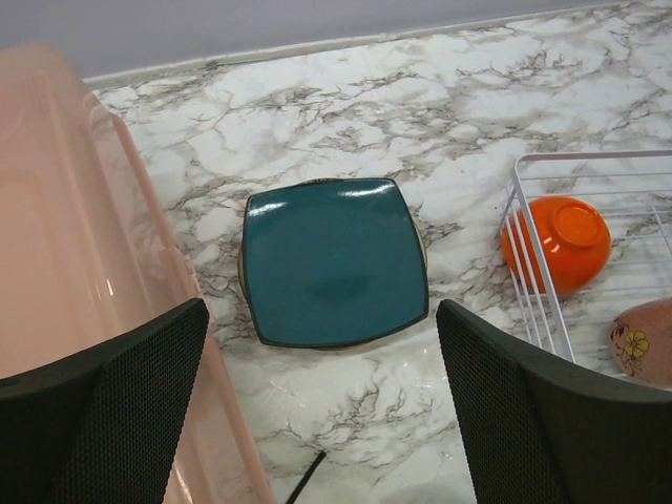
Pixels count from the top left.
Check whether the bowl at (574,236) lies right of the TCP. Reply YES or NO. YES
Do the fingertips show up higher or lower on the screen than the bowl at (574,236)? The fingertips are lower in the picture.
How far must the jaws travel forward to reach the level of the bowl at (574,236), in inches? 7 inches.
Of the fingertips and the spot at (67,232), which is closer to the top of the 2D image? The spot at (67,232) is closer to the top edge than the fingertips.
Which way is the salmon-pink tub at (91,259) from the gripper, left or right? Left, that's it.
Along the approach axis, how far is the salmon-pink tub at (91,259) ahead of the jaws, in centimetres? About 7 centimetres, forward only.
